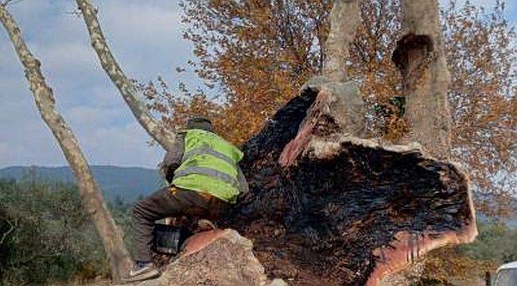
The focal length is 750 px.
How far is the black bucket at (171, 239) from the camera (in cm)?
451.2
